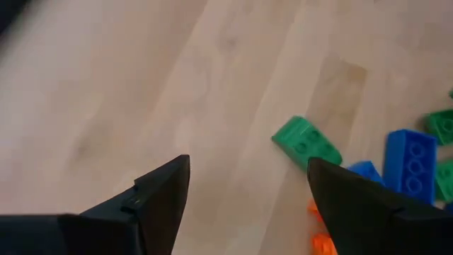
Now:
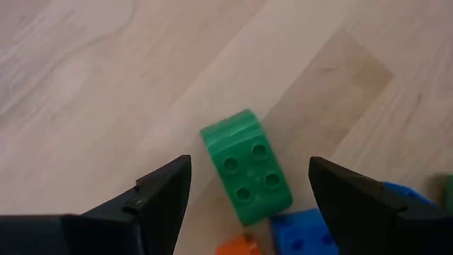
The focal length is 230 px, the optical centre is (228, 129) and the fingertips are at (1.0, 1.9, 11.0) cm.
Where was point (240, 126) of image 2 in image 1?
[296, 125]
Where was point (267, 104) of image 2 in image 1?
[303, 109]
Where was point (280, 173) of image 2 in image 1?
[330, 143]
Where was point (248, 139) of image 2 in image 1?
[304, 130]
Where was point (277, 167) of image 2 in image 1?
[327, 140]
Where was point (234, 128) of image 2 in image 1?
[294, 127]
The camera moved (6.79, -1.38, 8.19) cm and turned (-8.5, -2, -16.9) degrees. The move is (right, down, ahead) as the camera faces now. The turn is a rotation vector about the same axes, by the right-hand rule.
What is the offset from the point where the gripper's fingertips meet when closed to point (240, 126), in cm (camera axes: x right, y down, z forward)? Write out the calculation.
In image 1: (296, 125)
Lens distortion: small
Corrected for the turn = (296, 125) rotated by (8.5, 2, 16.9) degrees = (308, 112)
Disparity in x = 308 - 240 = 68 px
Pixels from centre = 308 - 228 = 80 px
Depth = (focal length * move right - pixels from centre * move ahead) / disparity = (230 * 6.79 - 80 * 8.19) / 68 = (1561.7 - 655.2) / 68 = 906.5 / 68 = 13.3 cm
Right of the camera = (x - centre x) * depth / focal length = (240 - 228) * 13.3 / 230 = 0.7 cm
Down from the camera = (y - centre y) * depth / focal length = (126 - 129) * 13.3 / 230 = -0.2 cm
From the fingertips = (right, down, depth) - fingertips = (0.7, -0.2, 13.3) - (1.0, 1.9, 11.0) = (-0.3, -2.1, 2.3) cm
Between the fingers? no
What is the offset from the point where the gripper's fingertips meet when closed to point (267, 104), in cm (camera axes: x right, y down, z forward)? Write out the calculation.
In image 1: (303, 109)
Lens distortion: small
Corrected for the turn = (303, 109) rotated by (8.5, 2, 16.9) degrees = (321, 99)
Disparity in x = 321 - 267 = 54 px
Pixels from centre = 321 - 228 = 93 px
Depth = (focal length * move right - pixels from centre * move ahead) / disparity = (230 * 6.79 - 93 * 8.19) / 54 = (1561.7 - 761.67) / 54 = 800.03 / 54 = 14.8 cm
Right of the camera = (x - centre x) * depth / focal length = (267 - 228) * 14.8 / 230 = 2.5 cm
Down from the camera = (y - centre y) * depth / focal length = (104 - 129) * 14.8 / 230 = -1.6 cm
From the fingertips = (right, down, depth) - fingertips = (2.5, -1.6, 14.8) - (1.0, 1.9, 11.0) = (1.5, -3.5, 3.8) cm
Between the fingers? no
